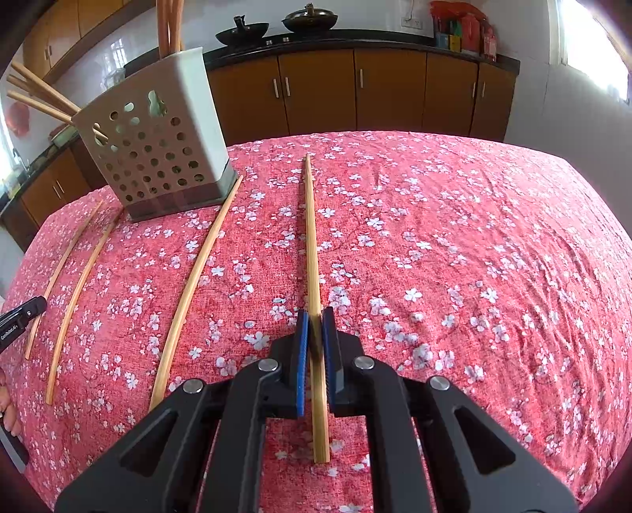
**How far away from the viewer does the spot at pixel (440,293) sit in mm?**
135

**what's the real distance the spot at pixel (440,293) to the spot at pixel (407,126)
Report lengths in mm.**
1440

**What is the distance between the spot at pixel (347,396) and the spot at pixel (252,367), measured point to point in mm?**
31

